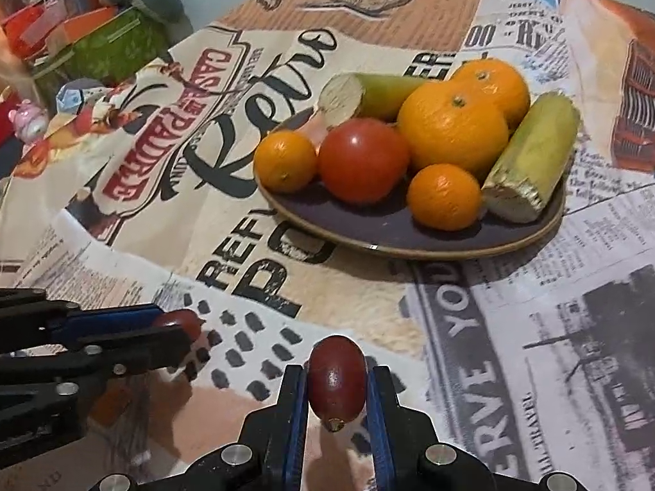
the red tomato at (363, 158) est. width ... 0.045 metres
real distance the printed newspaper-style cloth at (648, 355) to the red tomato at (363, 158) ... 0.174 metres
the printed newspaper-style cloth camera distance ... 0.142 metres
